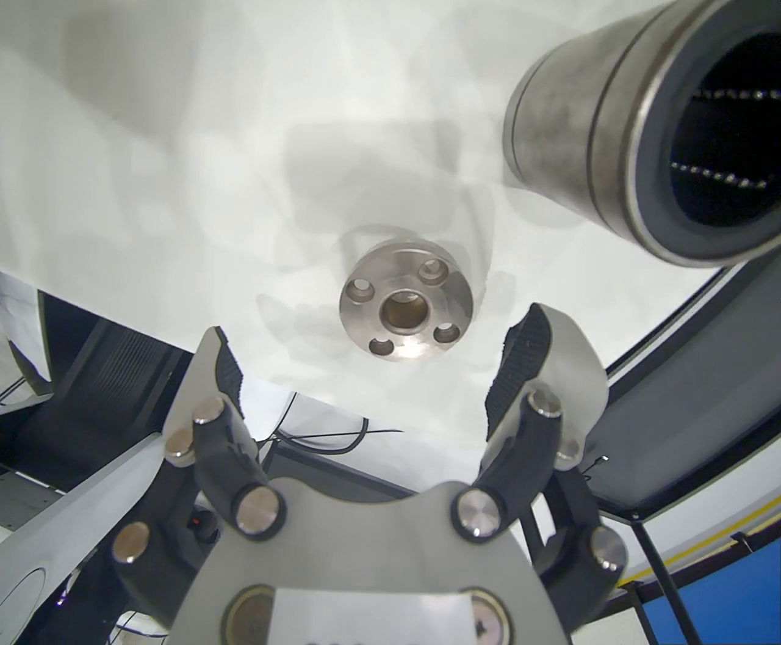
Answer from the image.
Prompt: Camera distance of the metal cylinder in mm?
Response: 48

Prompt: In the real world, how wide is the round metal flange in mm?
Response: 52

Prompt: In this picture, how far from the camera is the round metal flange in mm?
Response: 120

